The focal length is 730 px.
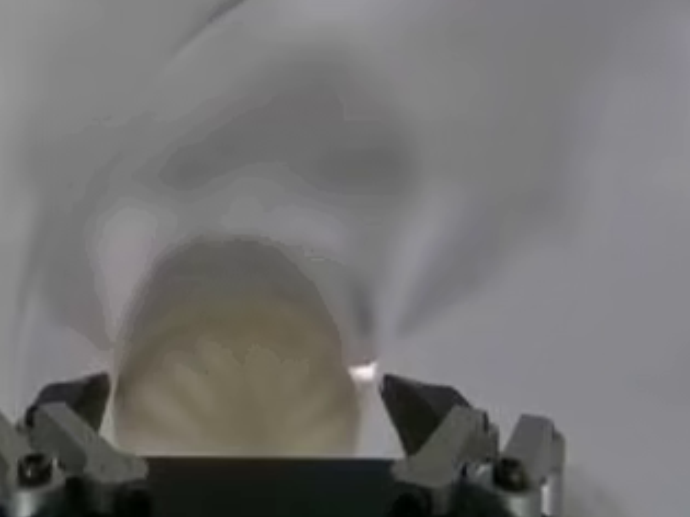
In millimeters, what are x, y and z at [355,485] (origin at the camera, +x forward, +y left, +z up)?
(162, -2, -49)

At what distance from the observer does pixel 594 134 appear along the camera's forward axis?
0.849ft

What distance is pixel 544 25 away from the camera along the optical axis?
0.803ft

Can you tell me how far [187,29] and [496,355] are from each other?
155mm

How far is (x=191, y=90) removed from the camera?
0.728ft

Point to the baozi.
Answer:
(228, 369)

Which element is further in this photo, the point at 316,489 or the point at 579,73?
the point at 579,73

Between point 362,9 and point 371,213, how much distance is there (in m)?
0.066

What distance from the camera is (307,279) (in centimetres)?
25.1

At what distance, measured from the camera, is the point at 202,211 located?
0.768 ft

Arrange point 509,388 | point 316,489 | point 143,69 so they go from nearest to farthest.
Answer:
point 316,489 → point 143,69 → point 509,388

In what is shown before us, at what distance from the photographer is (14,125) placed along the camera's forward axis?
0.237 m

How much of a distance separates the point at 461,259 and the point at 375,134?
52mm

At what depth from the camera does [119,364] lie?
0.232 meters

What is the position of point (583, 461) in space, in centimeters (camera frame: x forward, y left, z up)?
(27.3, -8.1, -7.0)

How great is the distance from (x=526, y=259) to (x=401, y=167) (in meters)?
0.054

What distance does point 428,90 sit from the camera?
9.64 inches

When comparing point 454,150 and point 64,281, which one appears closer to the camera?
point 64,281
